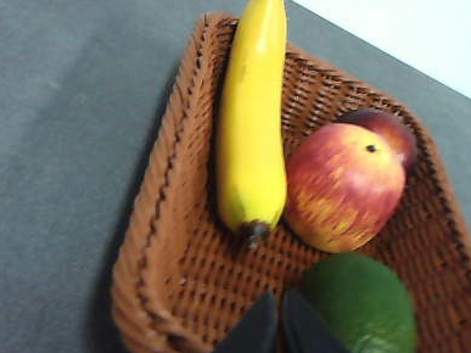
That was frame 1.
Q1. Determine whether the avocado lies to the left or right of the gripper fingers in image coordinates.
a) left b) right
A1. b

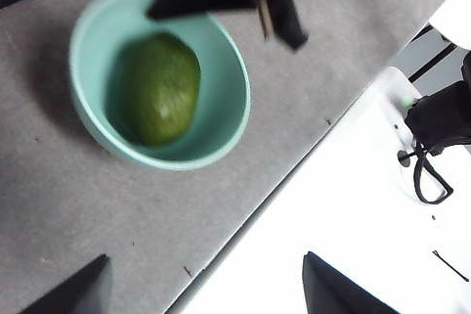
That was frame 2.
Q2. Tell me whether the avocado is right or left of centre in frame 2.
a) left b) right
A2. a

